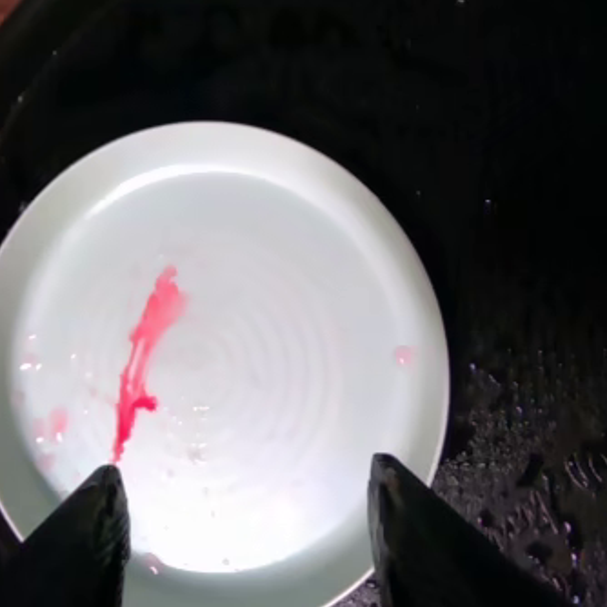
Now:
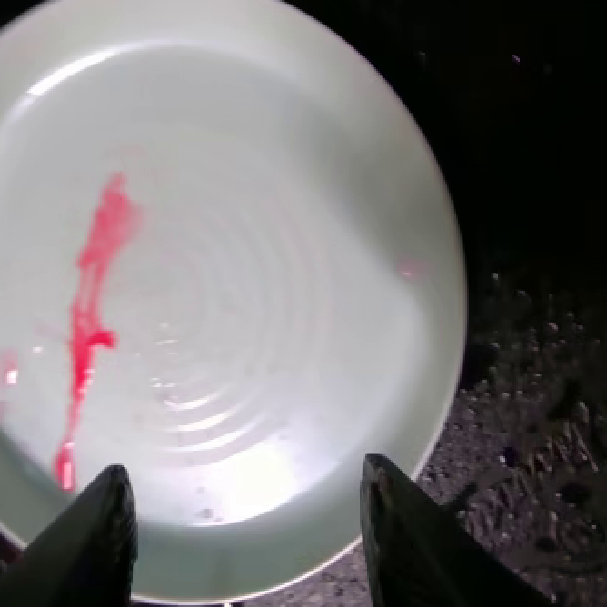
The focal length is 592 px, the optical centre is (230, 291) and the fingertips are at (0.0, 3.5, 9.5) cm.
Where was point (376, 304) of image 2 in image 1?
[376, 385]
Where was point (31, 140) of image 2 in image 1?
[101, 236]
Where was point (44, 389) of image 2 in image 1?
[90, 445]
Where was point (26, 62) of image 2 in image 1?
[105, 176]
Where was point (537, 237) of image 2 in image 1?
[505, 337]
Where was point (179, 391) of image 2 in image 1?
[207, 451]
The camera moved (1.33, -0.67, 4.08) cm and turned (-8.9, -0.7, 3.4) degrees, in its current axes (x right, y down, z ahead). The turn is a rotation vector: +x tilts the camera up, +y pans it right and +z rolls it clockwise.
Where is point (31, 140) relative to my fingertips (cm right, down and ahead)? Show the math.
Same point in image 1: (101, 236)
Lens distortion: small
With the camera's turn undone = (101, 236) rotated by (8.9, 0.7, -3.4) degrees = (99, 149)
Shift in x = 99 - 31 = 68 px
Pixels from centre = 99 - 230 = -131 px
Depth = (focal length × move right - pixels from centre × move ahead) / shift = (592 × 1.33 - (-131) × 4.08) / 68 = (787.36 - (-534.48)) / 68 = 1321.84 / 68 = 19.4 cm
Right of the camera = (x - centre x) × depth / focal length = (31 - 230) × 19.4 / 592 = -6.5 cm
Down from the camera = (y - centre y) × depth / focal length = (140 - 291) × 19.4 / 592 = -4.9 cm
Offset = (right, down, depth) - fingertips = (-6.5, -4.9, 19.4) - (0.0, 3.5, 9.5) = (-6.5, -8.4, 9.9) cm
Between the fingers? no
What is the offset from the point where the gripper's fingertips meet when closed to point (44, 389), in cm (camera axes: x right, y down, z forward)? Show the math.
Same point in image 1: (90, 445)
Lens distortion: small
With the camera's turn undone = (90, 445) rotated by (8.9, 0.7, -3.4) degrees = (108, 357)
Shift in x = 108 - 44 = 64 px
Pixels from centre = 108 - 230 = -122 px
Depth = (focal length × move right - pixels from centre × move ahead) / shift = (592 × 1.33 - (-122) × 4.08) / 64 = (787.36 - (-497.76)) / 64 = 1285.12 / 64 = 20.1 cm
Right of the camera = (x - centre x) × depth / focal length = (44 - 230) × 20.1 / 592 = -6.3 cm
Down from the camera = (y - centre y) × depth / focal length = (389 - 291) × 20.1 / 592 = 3.3 cm
Offset = (right, down, depth) - fingertips = (-6.3, 3.3, 20.1) - (0.0, 3.5, 9.5) = (-6.3, -0.2, 10.6) cm
Between the fingers? no
